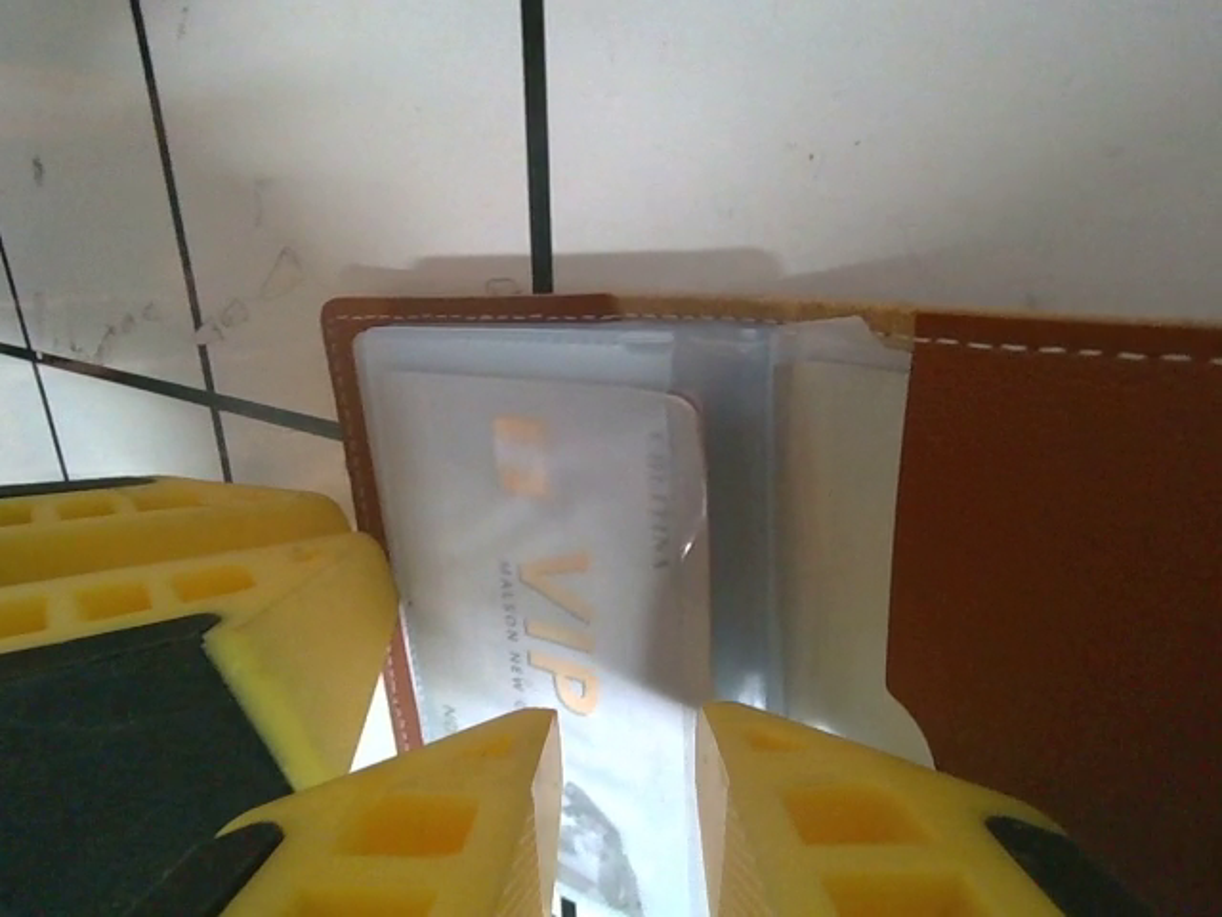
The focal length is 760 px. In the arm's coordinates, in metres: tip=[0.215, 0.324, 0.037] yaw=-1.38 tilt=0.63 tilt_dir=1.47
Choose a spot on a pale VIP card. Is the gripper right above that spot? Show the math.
Pale VIP card: pixel (573, 556)
Going straight down, the gripper lands at: (673, 701)
Offset right in the picture ≈ -0.015 m
Offset up in the picture ≈ 0.017 m
Picture right, in the arm's axes = (cos(yaw), sin(yaw)) = (cos(-1.38), sin(-1.38)) = (0.190, -0.982)
Picture up, in the arm's axes = (-sin(yaw), cos(yaw)) = (0.982, 0.190)
Move = offset right * picture right + offset up * picture up = -0.015 * (0.190, -0.982) + 0.017 * (0.982, 0.190) = (0.014, 0.018) m
Goal = tip + move = (0.215, 0.324) + (0.014, 0.018) = (0.229, 0.342) m
Distance to move = sqrt(0.014^2 + 0.018^2) = 0.023 m
Lined up (within 0.02 m)? 0.023 >= 0.02, so no
